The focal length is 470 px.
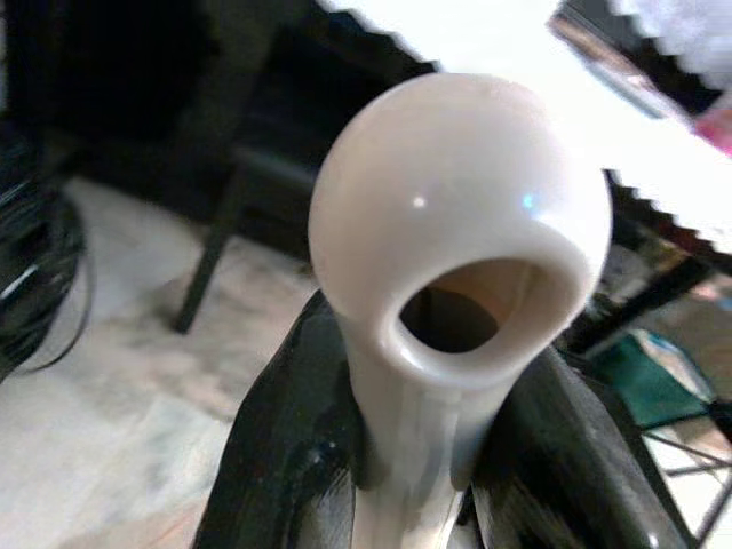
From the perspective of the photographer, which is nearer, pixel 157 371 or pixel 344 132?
pixel 344 132

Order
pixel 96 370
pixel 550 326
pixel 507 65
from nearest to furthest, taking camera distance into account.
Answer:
pixel 550 326 → pixel 507 65 → pixel 96 370

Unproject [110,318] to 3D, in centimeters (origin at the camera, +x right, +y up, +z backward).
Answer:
(-45.0, -7.7, -79.7)

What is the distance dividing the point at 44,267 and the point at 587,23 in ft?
3.085

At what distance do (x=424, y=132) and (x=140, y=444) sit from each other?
79.0 centimetres

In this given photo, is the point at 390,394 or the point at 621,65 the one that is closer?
the point at 390,394

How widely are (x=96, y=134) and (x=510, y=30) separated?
761mm

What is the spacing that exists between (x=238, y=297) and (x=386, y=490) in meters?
0.936

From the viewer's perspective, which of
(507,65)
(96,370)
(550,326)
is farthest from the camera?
(96,370)

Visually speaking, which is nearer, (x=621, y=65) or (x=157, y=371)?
(x=621, y=65)

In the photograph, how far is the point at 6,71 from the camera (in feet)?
2.224

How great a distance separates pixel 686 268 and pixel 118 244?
119.0 centimetres

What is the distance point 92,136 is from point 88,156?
42mm

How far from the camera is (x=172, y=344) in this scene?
32.47 inches

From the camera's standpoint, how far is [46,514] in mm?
590

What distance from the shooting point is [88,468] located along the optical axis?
0.644 metres

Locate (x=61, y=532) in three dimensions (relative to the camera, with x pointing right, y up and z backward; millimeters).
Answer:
(-394, -330, -586)

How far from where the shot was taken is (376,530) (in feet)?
0.266

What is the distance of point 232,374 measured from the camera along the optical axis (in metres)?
0.849

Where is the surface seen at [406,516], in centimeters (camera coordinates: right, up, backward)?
(0.6, -4.0, -7.6)

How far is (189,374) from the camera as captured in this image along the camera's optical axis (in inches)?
31.87

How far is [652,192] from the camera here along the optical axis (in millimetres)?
743

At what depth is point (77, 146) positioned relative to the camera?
2.845ft
